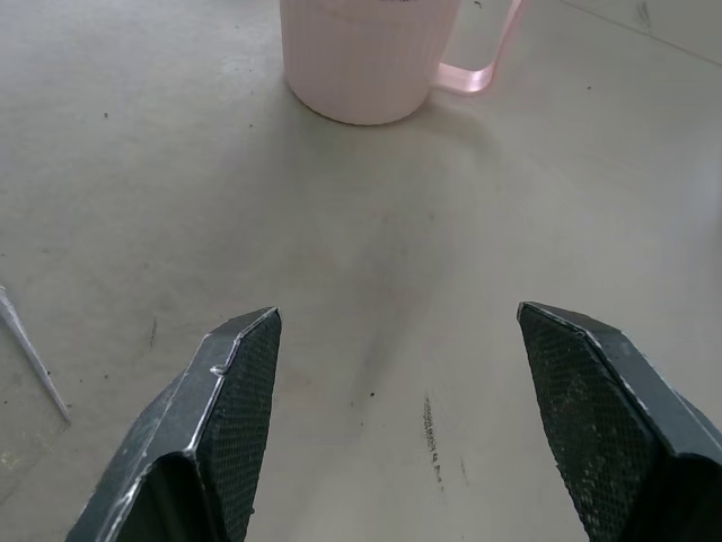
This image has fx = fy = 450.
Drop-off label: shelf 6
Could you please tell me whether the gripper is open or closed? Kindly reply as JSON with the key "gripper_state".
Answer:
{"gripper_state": "open"}
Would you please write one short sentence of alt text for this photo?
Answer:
A pink mug stands on a pale, scuffed surface in front of two dark gripper jaws.
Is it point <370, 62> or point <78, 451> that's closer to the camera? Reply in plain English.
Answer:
Point <78, 451> sits closer.
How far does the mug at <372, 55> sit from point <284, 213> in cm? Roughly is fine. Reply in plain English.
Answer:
Approximately 7 cm.
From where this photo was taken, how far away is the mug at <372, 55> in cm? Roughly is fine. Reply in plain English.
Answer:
That's 17 cm.
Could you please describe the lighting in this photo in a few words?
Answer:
Soft, rather dim lighting
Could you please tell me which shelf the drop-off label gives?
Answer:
The drop-off label gives shelf 6.
